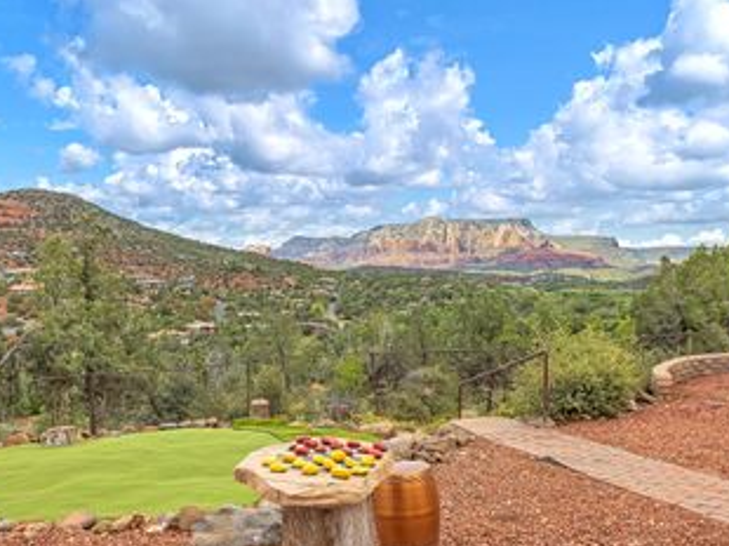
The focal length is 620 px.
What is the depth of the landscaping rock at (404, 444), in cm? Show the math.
Opposite edges: (386, 444), (419, 444)
Real size ~ 35.1 cm
Apparent size = 419 - 386 = 33 px
Distance = focal length * real size / apparent size = 620 * 35.1 / 33 = 659.5 cm
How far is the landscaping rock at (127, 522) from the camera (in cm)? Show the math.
Opposite edges: (110, 526), (144, 518)
Real size ~ 26.0 cm
Apparent size = sqrt((144 - 110)**2 + (526 - 518)**2) = 35 px
Distance = focal length * real size / apparent size = 620 * 26.0 / 35 = 460.6 cm
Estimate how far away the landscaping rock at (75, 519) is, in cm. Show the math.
Opposite edges: (61, 519), (96, 521)
Real size ~ 26.4 cm
Apparent size = sqrt((96 - 61)**2 + (521 - 519)**2) = 35 px
Distance = focal length * real size / apparent size = 620 * 26.4 / 35 = 467.7 cm
